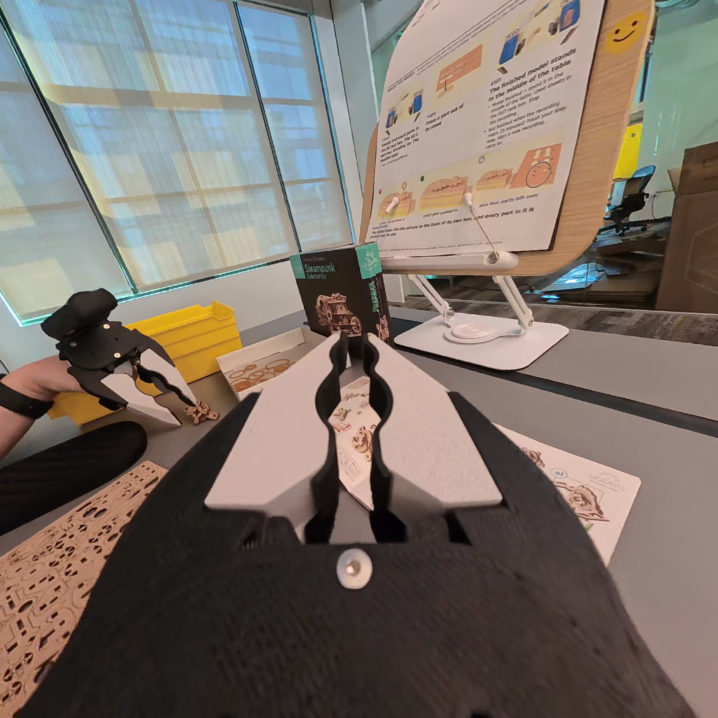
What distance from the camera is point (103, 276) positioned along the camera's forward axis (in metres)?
2.321

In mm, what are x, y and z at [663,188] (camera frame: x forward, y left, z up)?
(4486, -4536, 2537)

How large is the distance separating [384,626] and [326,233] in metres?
3.671

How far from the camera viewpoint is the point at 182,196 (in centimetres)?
252.8

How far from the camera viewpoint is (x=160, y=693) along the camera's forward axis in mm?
38

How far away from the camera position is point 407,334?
0.540m

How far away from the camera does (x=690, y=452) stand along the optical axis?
22.1 centimetres

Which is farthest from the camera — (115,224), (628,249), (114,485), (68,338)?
(628,249)

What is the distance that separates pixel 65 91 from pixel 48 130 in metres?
0.293

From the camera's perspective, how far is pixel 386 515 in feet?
0.715

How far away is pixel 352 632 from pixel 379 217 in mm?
495

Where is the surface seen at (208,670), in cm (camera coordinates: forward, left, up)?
(4.0, 2.0, -4.2)

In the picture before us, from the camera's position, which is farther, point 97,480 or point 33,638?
point 97,480

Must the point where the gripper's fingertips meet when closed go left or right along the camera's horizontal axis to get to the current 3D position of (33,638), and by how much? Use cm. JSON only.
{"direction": "left", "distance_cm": 20.4}

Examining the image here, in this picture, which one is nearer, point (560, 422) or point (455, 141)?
point (560, 422)

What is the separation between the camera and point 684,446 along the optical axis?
22.7 cm

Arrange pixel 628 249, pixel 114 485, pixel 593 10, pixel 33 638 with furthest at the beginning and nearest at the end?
pixel 628 249, pixel 114 485, pixel 593 10, pixel 33 638

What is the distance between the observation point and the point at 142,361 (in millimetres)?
394

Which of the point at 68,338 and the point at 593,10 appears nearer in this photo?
the point at 593,10

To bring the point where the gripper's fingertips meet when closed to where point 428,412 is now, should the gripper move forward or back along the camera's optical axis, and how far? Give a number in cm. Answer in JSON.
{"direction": "back", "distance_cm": 6.6}

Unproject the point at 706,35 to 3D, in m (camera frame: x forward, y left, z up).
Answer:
(3.676, -4.246, 3.949)

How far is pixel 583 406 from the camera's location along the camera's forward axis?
28.9 centimetres

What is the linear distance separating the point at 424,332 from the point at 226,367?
0.361 meters

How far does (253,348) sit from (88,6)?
317.6cm

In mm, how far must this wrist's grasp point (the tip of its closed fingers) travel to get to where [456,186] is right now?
305

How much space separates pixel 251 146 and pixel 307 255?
304.9cm

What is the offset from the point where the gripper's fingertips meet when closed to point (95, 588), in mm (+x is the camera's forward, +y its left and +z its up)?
(-101, 44, -53)
